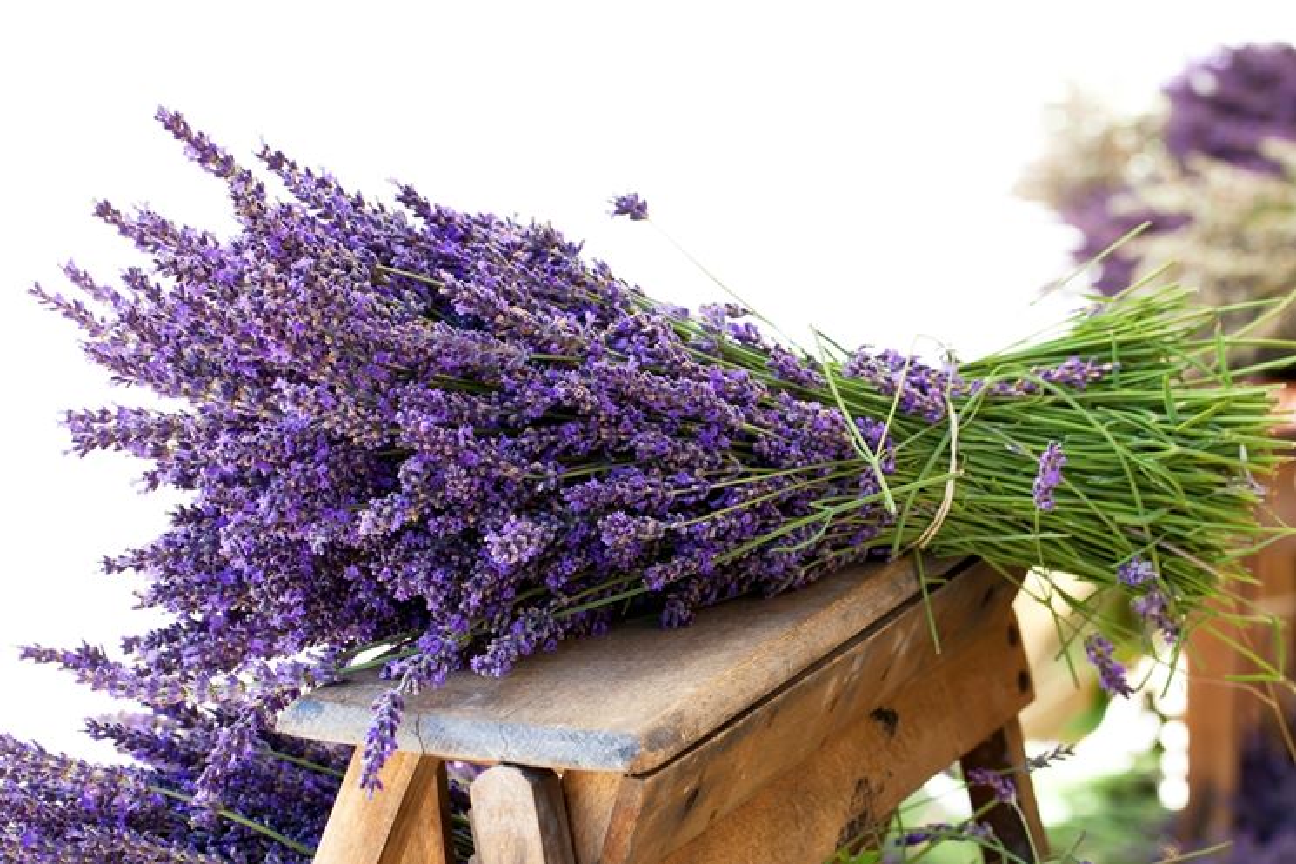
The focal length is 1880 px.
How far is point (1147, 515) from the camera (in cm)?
73.3
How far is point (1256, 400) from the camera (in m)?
0.754
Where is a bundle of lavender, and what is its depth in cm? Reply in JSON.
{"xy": [594, 451], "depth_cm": 67.6}
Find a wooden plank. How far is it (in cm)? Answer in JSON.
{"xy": [623, 684], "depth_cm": 64.4}
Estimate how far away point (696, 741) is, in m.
0.631
